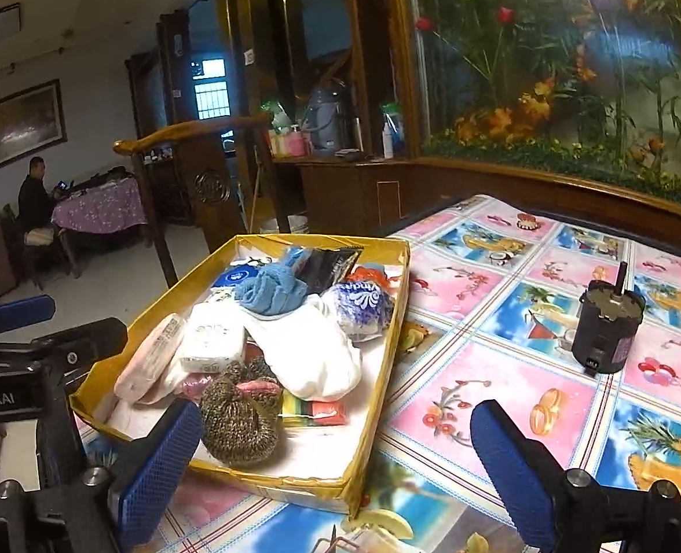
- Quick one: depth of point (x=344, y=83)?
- Point (x=344, y=83) lies at roughly 181.9 cm from the camera.
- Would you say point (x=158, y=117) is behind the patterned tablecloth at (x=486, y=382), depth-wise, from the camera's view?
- yes
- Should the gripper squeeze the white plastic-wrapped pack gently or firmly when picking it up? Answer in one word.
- Gently
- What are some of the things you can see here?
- I can see a shallow box of soft items and packets, a black device with an antenna, a wooden chair, a covered table and a person seated in the background.
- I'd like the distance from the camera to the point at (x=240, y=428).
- The distance from the camera to the point at (x=240, y=428) is 18.8 cm.
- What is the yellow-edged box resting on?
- The yellow-edged box is resting on the table with the colourful patterned cloth.
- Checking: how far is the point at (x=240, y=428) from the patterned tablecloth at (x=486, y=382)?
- Straight-line distance, the point at (x=240, y=428) to the patterned tablecloth at (x=486, y=382): 19.1 cm.
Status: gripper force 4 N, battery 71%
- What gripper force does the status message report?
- The status message reports a gripper force of 4 N.
